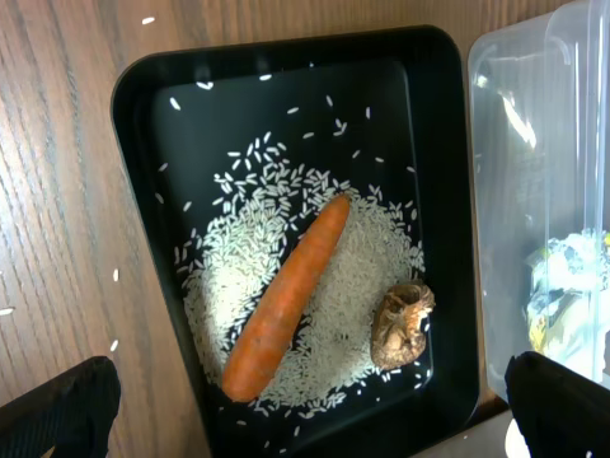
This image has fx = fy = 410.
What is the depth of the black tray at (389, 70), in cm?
24.7
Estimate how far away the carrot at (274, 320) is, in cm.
23.7
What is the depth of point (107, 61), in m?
0.197
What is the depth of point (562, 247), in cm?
32.7
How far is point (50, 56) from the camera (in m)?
0.187
